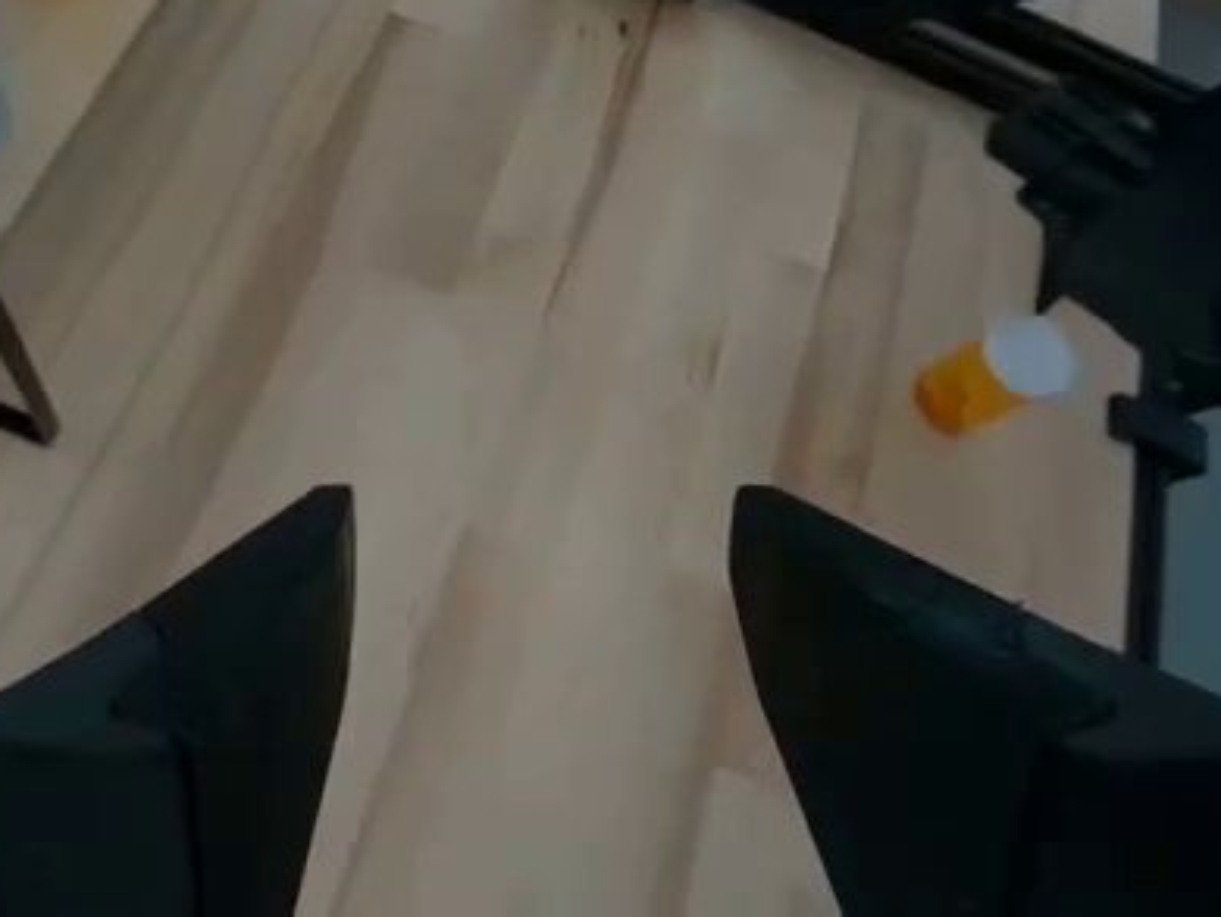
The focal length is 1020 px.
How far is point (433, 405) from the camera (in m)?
0.483
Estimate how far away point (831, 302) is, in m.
0.554
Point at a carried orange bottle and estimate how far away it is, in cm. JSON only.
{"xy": [1003, 370], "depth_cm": 48.2}
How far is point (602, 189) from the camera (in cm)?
55.0
